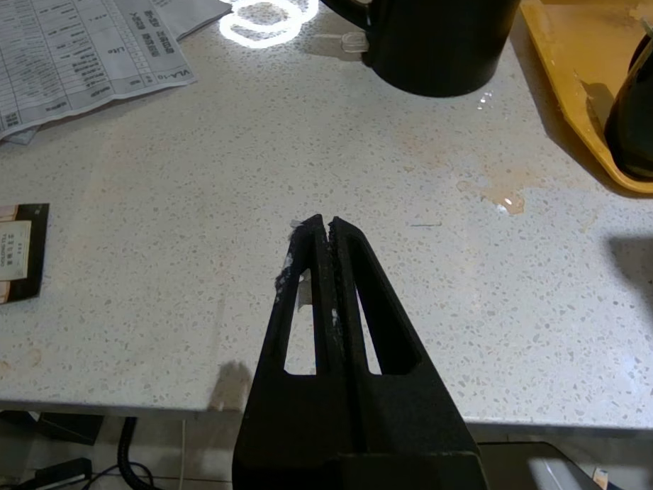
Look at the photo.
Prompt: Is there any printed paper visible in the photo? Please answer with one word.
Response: Yes

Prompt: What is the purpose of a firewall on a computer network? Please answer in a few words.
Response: Filtering unwanted network traffic

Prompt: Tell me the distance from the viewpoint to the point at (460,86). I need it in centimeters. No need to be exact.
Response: 46 cm

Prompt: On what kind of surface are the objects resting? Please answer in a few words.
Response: A pale speckled countertop

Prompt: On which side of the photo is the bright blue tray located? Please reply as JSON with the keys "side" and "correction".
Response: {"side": "right", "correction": "The tray is yellow, not bright blue."}

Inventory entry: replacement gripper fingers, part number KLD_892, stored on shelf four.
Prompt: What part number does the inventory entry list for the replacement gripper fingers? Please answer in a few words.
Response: KLD_892

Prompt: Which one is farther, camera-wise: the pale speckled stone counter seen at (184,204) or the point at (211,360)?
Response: The pale speckled stone counter seen at (184,204)

